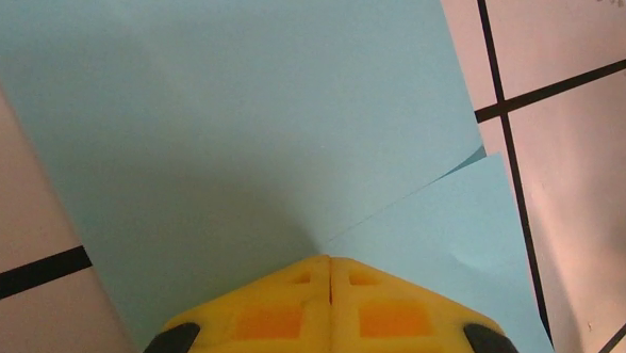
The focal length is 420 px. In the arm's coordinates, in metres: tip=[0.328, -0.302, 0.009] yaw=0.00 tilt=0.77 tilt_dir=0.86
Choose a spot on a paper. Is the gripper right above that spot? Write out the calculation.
Paper: at (217, 46)
Where the gripper would land: (319, 277)
Error right in the image ≈ -0.025 m
Error up in the image ≈ 0.049 m
Image right, in the arm's axes = (cos(yaw), sin(yaw)) = (cos(0.00), sin(0.00)) = (1.000, 0.000)
Image up, in the arm's axes = (-sin(yaw), cos(yaw)) = (0.000, 1.000)
Move = error right × image right + error up × image up = -0.025 × (1.000, 0.000) + 0.049 × (0.000, 1.000) = (-0.025, 0.049) m
Target = tip + move = (0.328, -0.302) + (-0.025, 0.049) = (0.303, -0.253) m
Length of the move = √((-0.025)² + 0.049²) = 0.055 m
Lined up (within 0.02 m)? 0.055 ≥ 0.02, so no
